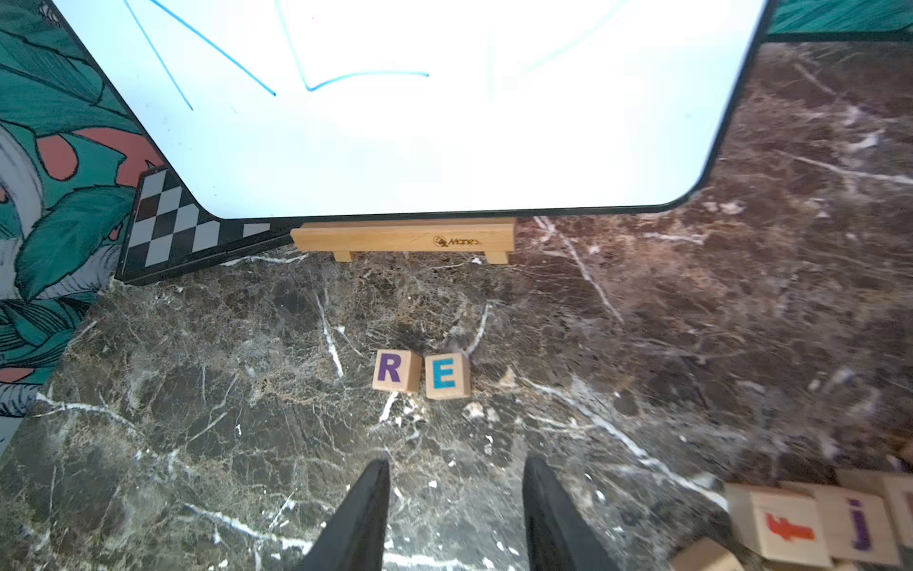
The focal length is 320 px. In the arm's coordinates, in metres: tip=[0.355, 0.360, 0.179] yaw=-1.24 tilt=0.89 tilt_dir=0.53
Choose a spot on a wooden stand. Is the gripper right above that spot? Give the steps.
Wooden stand: pixel (471, 234)
Spot straight below the gripper: (506, 454)
Offset right in the picture ≈ -0.012 m
Offset up in the picture ≈ 0.141 m
Picture right, in the arm's axes = (cos(yaw), sin(yaw)) = (cos(-1.24), sin(-1.24)) = (0.325, -0.946)
Picture up, in the arm's axes = (-sin(yaw), cos(yaw)) = (0.946, 0.325)
Move = offset right × picture right + offset up × picture up = -0.012 × (0.325, -0.946) + 0.141 × (0.946, 0.325) = (0.129, 0.057) m
Goal = tip + move = (0.355, 0.360) + (0.129, 0.057) = (0.484, 0.417) m
Length of the move = √(0.129² + 0.057²) = 0.141 m
Lined up (within 0.02 m)? 0.141 ≥ 0.02, so no
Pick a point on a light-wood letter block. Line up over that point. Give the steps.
Light-wood letter block: pixel (397, 365)
Spot straight below the gripper: (506, 454)
Offset right in the picture ≈ -0.078 m
Offset up in the picture ≈ 0.059 m
Picture right, in the arm's axes = (cos(yaw), sin(yaw)) = (cos(-1.24), sin(-1.24)) = (0.325, -0.946)
Picture up, in the arm's axes = (-sin(yaw), cos(yaw)) = (0.946, 0.325)
Move = offset right × picture right + offset up × picture up = -0.078 × (0.325, -0.946) + 0.059 × (0.946, 0.325) = (0.030, 0.093) m
Goal = tip + move = (0.355, 0.360) + (0.030, 0.093) = (0.385, 0.453) m
Length of the move = √(0.030² + 0.093²) = 0.098 m
Lined up already (within 0.02 m)? 0.098 ≥ 0.02, so no
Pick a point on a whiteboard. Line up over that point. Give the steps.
Whiteboard: pixel (309, 108)
Spot straight below the gripper: (506, 454)
Offset right in the picture ≈ -0.110 m
Offset up in the picture ≈ 0.205 m
Picture right, in the arm's axes = (cos(yaw), sin(yaw)) = (cos(-1.24), sin(-1.24)) = (0.325, -0.946)
Picture up, in the arm's axes = (-sin(yaw), cos(yaw)) = (0.946, 0.325)
Move = offset right × picture right + offset up × picture up = -0.110 × (0.325, -0.946) + 0.205 × (0.946, 0.325) = (0.158, 0.171) m
Goal = tip + move = (0.355, 0.360) + (0.158, 0.171) = (0.513, 0.531) m
Length of the move = √(0.158² + 0.171²) = 0.233 m
Lined up already (within 0.02 m)? 0.233 ≥ 0.02, so no
